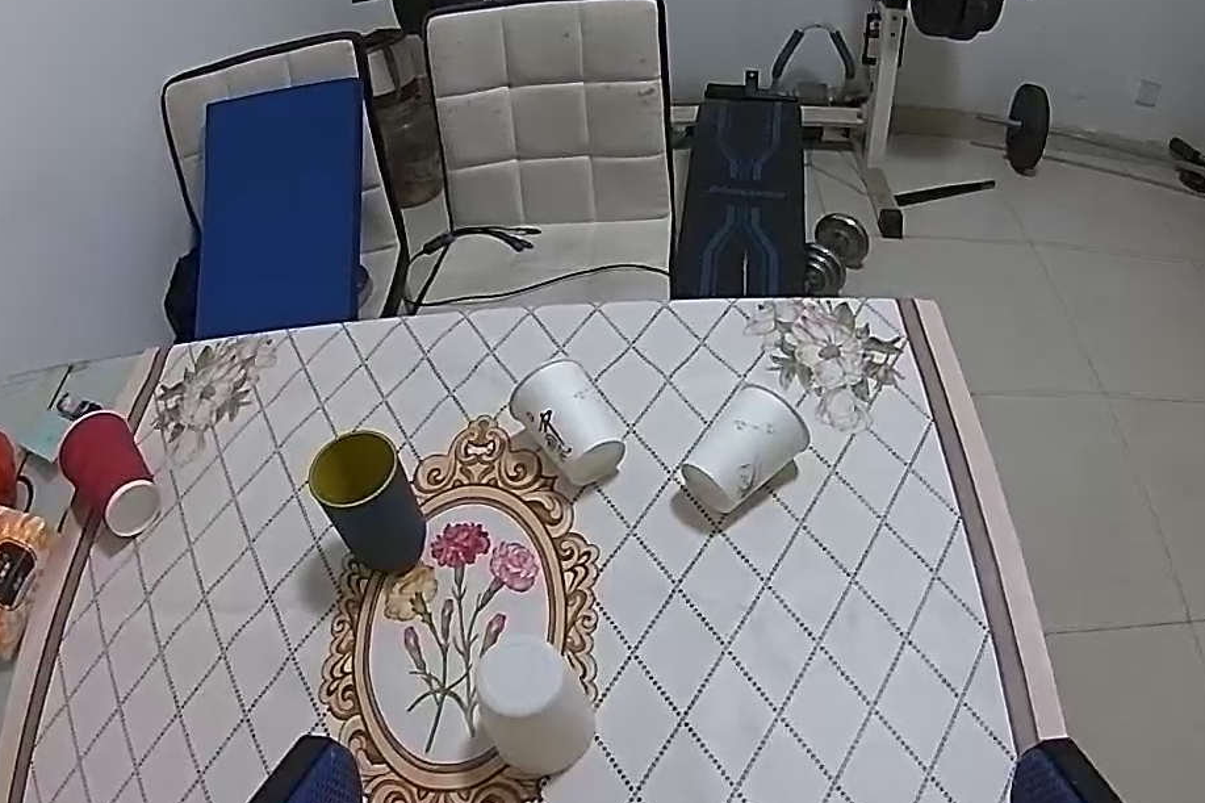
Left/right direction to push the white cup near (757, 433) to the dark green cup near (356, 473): left.
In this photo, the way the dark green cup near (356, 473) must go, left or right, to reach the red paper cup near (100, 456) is left.
